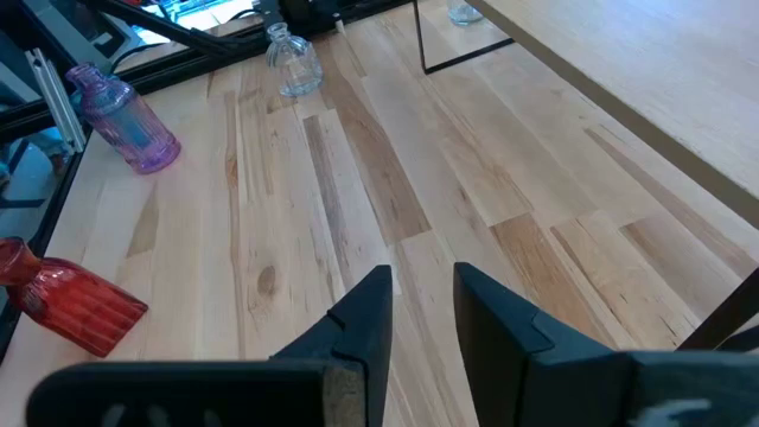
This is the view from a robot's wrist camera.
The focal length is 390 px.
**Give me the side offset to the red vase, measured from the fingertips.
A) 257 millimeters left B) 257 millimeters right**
A

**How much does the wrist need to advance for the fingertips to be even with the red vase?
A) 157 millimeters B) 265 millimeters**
A

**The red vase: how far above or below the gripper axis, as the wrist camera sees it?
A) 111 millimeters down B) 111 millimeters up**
A

